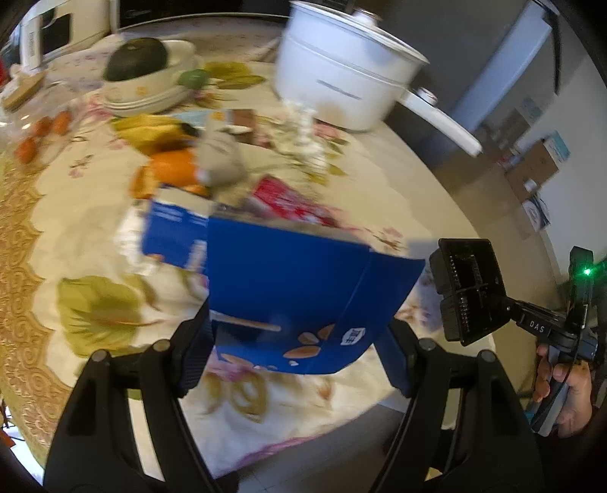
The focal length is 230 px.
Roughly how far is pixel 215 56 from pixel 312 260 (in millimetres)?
506

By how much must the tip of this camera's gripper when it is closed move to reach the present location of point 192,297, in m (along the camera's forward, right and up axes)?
(0.054, -0.087, -0.015)

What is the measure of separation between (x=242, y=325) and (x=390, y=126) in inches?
24.74

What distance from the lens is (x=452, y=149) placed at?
408 mm

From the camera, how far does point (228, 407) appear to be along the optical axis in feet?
0.495

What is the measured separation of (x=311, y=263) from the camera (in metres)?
0.069

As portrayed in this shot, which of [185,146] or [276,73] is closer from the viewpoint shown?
[185,146]

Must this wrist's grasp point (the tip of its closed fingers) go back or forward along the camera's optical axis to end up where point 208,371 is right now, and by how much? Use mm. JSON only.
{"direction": "forward", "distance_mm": 30}

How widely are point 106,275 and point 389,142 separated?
0.465 m

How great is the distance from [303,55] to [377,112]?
14.7 centimetres

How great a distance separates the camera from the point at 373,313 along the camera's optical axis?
0.079m

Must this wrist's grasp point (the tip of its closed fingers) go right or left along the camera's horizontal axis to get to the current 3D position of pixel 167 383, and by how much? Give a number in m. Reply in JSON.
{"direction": "left", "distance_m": 0.038}

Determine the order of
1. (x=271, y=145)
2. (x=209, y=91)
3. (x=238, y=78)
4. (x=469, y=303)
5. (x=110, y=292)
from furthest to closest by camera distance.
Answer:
(x=238, y=78) > (x=209, y=91) > (x=271, y=145) > (x=469, y=303) > (x=110, y=292)

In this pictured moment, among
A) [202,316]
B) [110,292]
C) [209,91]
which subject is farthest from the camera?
[209,91]

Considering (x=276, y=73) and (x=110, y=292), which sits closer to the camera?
(x=110, y=292)

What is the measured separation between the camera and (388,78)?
0.816 feet

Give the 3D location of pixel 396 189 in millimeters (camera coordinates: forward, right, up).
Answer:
(320, 154, 74)

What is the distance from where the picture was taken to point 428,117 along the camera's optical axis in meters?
0.329

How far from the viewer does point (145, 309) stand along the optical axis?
0.543ft

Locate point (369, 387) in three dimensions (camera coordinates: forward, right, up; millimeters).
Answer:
(181, 72, -141)

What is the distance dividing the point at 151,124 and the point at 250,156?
114mm

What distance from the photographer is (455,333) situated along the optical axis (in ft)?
0.603

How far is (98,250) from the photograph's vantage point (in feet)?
0.558

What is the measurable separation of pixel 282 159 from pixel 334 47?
0.175m

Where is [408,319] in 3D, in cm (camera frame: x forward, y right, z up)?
(22.5, 12.7, -8.8)

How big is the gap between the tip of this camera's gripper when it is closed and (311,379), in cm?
10.1

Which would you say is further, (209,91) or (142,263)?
(209,91)
